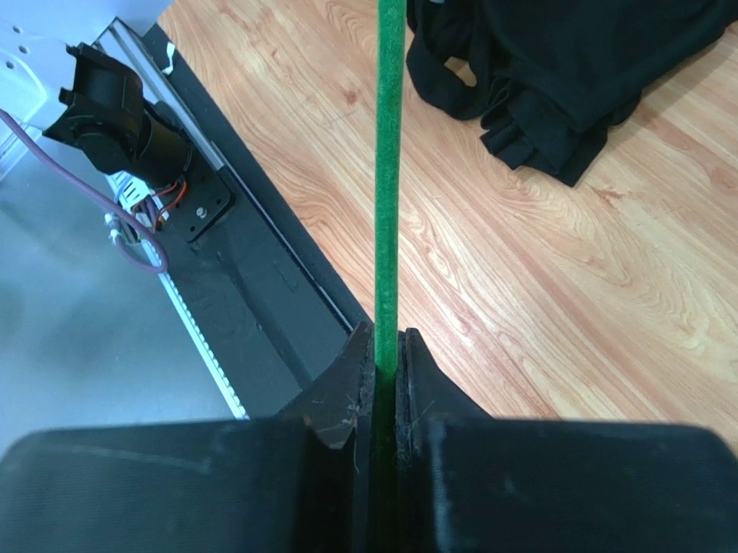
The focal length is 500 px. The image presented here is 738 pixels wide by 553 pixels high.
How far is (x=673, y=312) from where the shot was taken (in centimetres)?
32.3

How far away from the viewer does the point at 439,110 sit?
0.45 meters

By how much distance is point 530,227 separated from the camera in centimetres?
38.1

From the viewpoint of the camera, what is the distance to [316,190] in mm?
482

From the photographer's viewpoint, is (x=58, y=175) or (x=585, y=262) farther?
(x=58, y=175)

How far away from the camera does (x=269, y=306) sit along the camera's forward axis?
1.529ft

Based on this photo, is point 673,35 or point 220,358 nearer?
point 673,35

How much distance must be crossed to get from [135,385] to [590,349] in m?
0.43

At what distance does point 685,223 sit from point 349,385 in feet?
1.09

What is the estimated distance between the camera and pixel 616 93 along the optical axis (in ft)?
1.13

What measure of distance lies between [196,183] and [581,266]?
0.40 metres

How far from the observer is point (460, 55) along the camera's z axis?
16.76 inches

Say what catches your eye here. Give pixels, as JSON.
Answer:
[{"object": "hanger", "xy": [385, 173]}]

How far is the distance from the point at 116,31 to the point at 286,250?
46.9 centimetres

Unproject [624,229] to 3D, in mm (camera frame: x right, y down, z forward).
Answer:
(186, -34, 350)

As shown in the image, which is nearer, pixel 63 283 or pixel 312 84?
pixel 312 84

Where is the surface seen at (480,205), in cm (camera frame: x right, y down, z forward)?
(9.2, -5.9, 40.4)

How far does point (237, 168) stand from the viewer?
0.54 m
